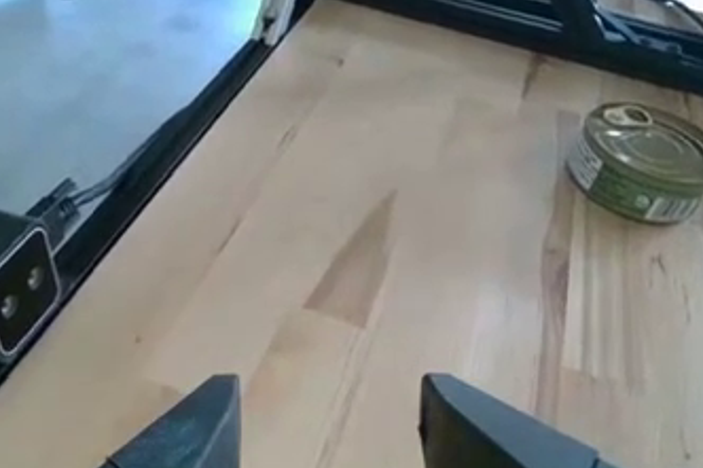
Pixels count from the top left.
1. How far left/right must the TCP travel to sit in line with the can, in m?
right 0.205
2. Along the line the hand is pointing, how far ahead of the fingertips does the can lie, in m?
0.305
